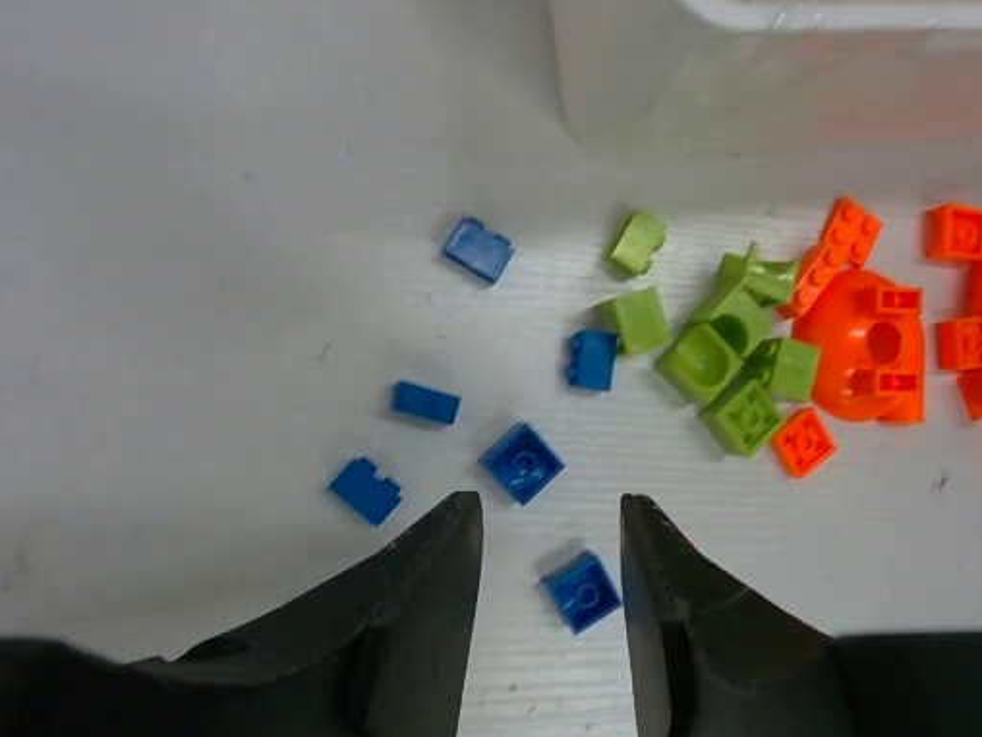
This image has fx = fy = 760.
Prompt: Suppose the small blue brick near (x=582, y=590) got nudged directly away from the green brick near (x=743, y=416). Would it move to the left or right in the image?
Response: left

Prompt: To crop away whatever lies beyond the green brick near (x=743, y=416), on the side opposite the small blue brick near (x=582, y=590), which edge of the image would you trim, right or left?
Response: right

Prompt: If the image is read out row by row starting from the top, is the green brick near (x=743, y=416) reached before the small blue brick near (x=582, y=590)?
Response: yes

